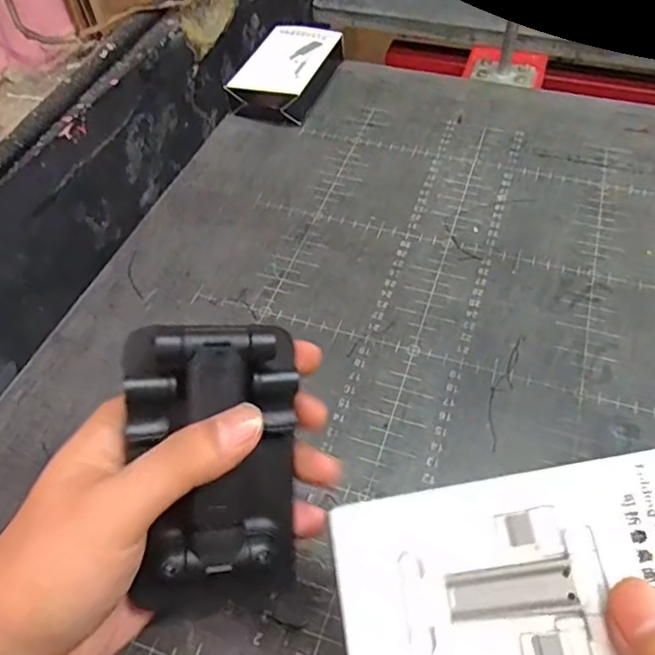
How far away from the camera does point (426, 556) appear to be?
0.658 ft

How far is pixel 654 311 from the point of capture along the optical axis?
37.8 cm

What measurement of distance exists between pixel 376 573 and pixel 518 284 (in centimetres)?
24.9

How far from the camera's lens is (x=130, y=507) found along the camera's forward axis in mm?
191

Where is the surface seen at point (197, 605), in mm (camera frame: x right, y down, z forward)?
(-61, 130, 276)

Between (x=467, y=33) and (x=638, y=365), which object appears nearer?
(x=638, y=365)

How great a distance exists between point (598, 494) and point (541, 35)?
0.567 metres

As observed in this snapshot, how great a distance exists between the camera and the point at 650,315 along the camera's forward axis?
0.376 meters

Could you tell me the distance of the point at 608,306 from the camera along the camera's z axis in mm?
383

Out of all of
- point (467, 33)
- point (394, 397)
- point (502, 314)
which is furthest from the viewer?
point (467, 33)

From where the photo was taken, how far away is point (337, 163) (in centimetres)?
48.3

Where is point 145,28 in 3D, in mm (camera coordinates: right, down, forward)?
(-270, -445, 877)

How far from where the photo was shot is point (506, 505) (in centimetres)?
19.3

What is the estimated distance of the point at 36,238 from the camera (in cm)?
73.6

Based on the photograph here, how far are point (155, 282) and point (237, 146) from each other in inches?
6.26

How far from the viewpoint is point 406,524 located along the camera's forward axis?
0.207m

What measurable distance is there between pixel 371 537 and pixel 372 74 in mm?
475

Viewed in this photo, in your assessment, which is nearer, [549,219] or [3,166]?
[549,219]

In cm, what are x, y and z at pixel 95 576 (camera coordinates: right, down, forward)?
(-7.5, 8.0, 19.0)

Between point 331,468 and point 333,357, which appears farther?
point 333,357

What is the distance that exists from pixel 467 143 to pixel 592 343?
213mm

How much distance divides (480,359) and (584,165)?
218mm

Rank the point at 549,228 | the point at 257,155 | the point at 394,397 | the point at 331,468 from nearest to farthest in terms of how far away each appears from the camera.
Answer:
the point at 331,468, the point at 394,397, the point at 549,228, the point at 257,155
